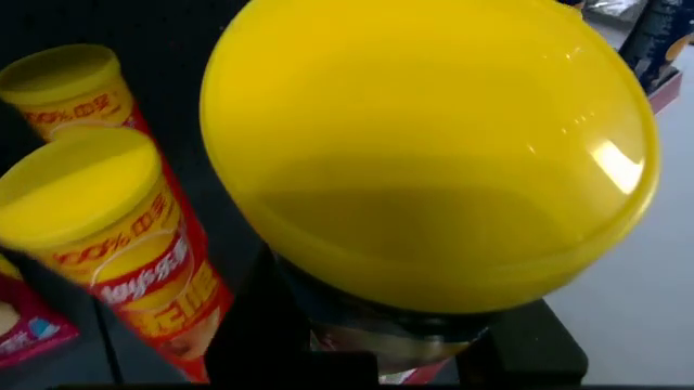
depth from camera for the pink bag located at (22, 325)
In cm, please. roughly 29.2 cm
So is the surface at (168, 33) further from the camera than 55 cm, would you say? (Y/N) N
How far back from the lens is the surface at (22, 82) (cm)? roughly 21.4 cm
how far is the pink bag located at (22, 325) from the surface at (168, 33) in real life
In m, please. roughly 0.296 m
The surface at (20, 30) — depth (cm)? roughly 29.4 cm
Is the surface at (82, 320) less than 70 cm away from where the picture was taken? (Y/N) Y
